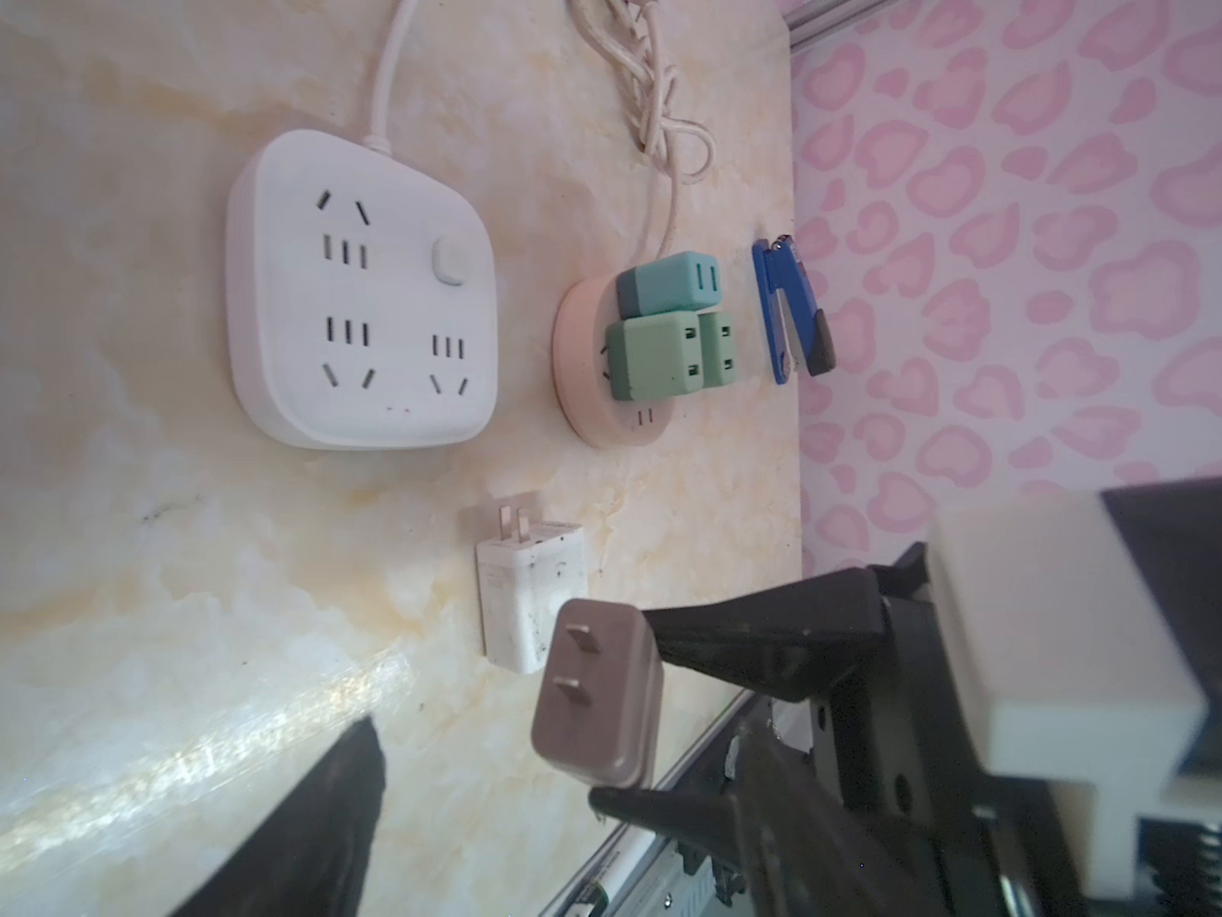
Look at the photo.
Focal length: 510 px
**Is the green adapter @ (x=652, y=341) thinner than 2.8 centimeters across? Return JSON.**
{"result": false}

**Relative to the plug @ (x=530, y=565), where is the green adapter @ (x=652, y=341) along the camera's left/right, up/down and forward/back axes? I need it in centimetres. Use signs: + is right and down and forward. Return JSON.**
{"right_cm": 6.3, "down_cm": -10.3, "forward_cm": 3.1}

